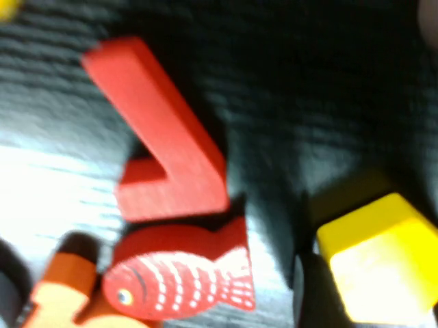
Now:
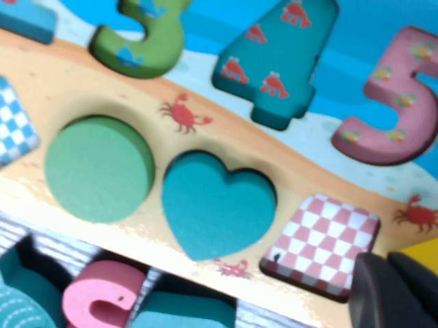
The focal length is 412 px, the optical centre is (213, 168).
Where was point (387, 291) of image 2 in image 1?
on the gripper
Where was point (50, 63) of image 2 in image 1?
out of view
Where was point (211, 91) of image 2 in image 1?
out of view
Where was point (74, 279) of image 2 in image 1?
out of view
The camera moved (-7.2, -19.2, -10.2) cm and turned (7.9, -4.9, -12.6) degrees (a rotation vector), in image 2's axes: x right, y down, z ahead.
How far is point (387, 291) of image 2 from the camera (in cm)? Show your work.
Match in image 1: it moves with the camera, so can't triangulate
Estimated depth ≈ 8.9 cm
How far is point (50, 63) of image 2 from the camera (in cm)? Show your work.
Match in image 1: out of view, so can't triangulate
Estimated depth ≈ 11.7 cm
